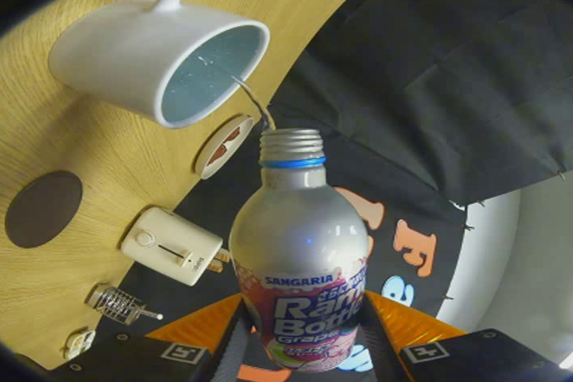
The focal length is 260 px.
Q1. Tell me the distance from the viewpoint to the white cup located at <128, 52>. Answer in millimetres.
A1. 68 mm

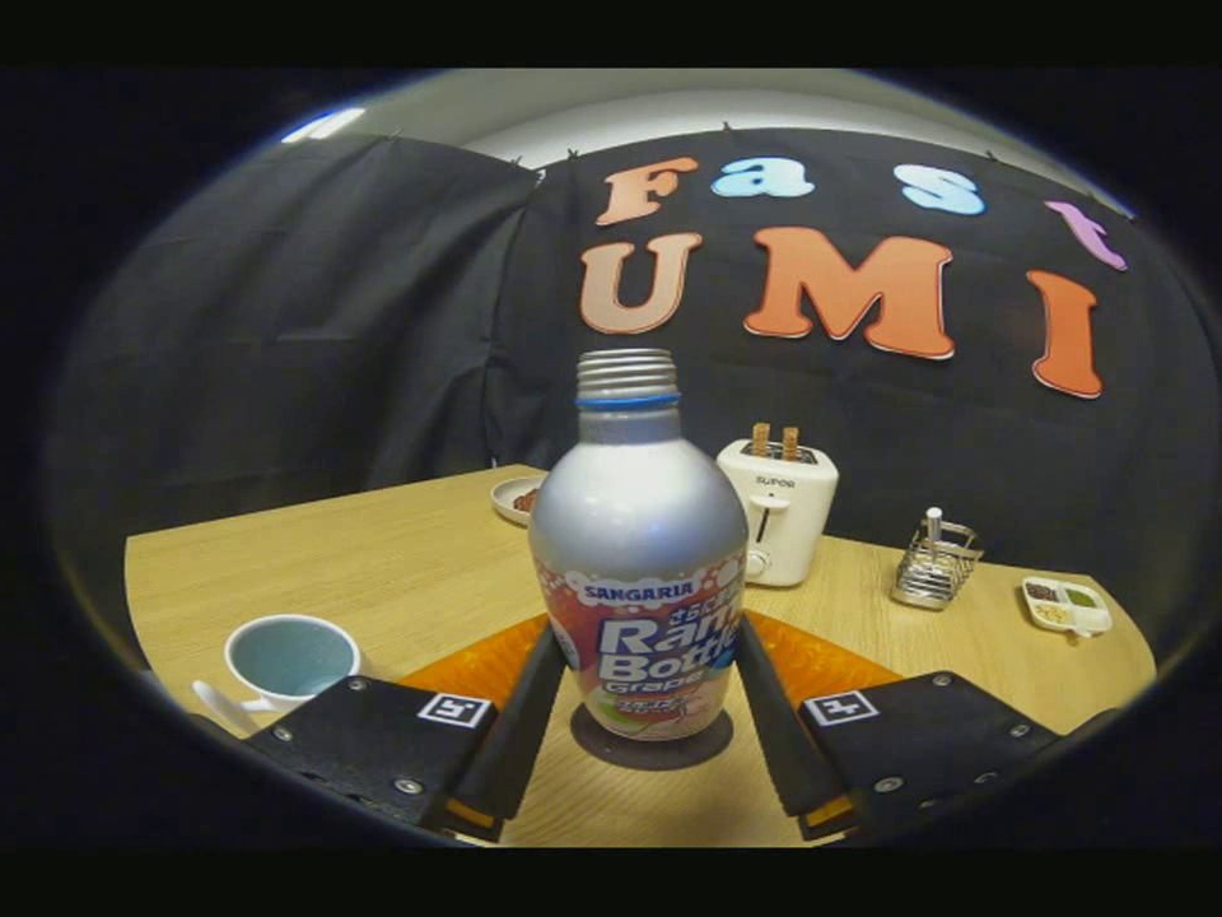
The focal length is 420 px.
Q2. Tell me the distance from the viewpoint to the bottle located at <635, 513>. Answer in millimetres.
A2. 98 mm

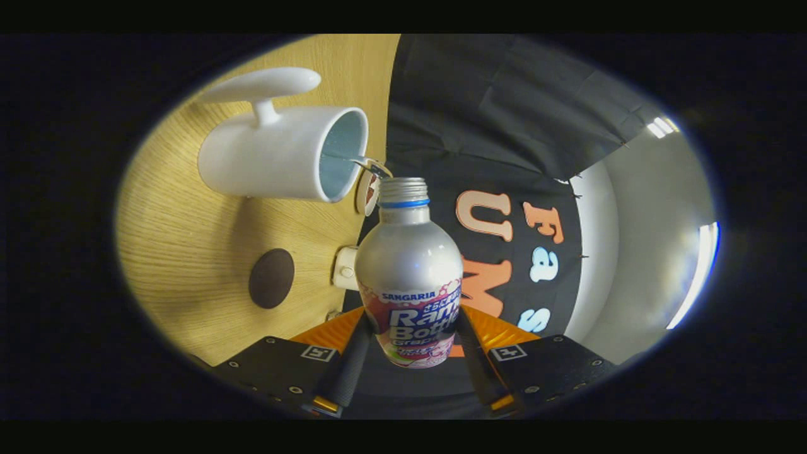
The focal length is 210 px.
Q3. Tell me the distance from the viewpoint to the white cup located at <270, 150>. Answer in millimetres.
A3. 75 mm

